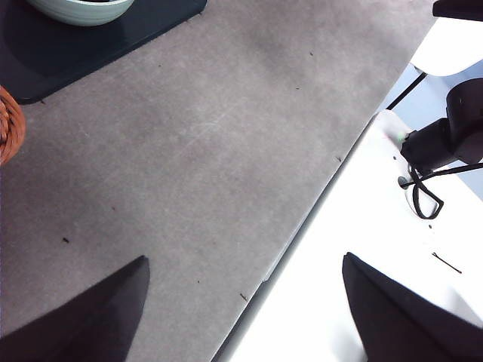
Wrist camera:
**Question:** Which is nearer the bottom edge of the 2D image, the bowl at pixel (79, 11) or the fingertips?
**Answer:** the fingertips

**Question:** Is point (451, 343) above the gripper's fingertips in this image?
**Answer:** no

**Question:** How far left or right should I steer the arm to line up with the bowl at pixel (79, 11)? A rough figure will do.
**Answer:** left: 14cm

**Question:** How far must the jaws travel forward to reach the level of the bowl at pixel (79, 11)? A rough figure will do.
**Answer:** 22cm

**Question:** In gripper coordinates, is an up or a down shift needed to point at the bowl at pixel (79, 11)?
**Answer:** up

